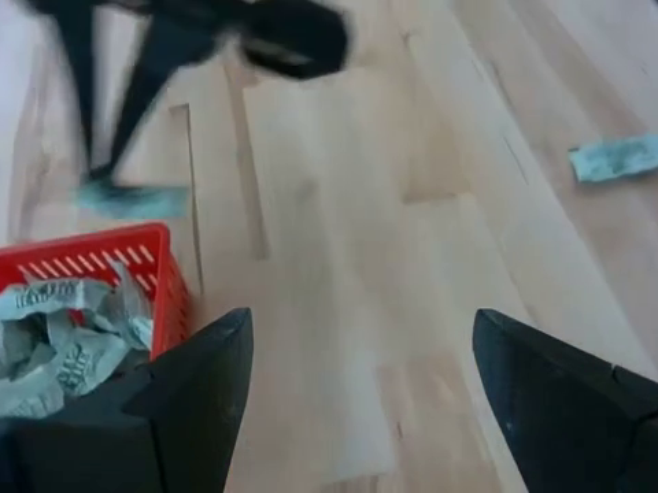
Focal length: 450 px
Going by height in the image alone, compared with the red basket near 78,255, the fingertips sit lower.
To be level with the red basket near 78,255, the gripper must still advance 123 millimetres.
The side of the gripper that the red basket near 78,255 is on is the left.
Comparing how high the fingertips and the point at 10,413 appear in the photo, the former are higher.
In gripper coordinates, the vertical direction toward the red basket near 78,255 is down.
